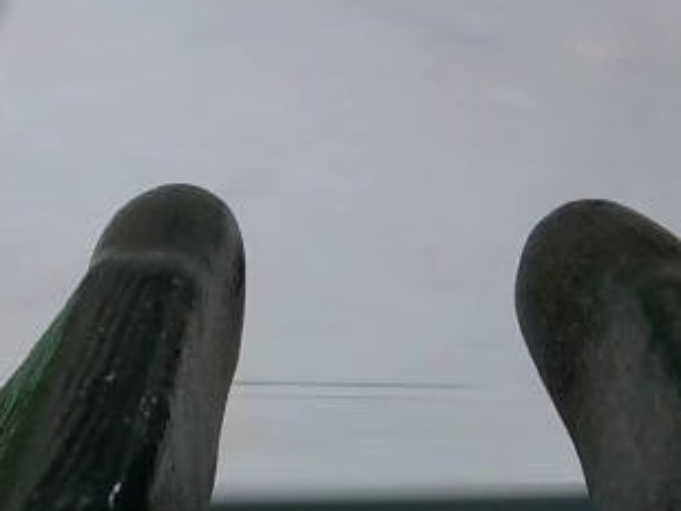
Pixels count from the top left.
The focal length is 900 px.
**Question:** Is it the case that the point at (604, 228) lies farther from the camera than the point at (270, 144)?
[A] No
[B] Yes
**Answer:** [A] No

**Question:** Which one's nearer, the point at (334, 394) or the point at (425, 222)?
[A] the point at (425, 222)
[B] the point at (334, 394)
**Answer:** [B] the point at (334, 394)

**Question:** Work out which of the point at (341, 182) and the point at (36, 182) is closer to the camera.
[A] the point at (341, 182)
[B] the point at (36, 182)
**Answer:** [B] the point at (36, 182)

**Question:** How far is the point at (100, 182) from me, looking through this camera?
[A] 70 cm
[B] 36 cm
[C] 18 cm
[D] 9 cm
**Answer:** [B] 36 cm

